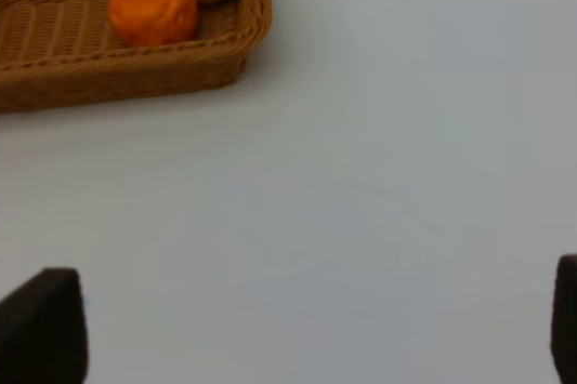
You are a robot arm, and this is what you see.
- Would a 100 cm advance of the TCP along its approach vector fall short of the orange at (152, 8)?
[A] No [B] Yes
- [A]
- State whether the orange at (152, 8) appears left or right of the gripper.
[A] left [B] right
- [A]
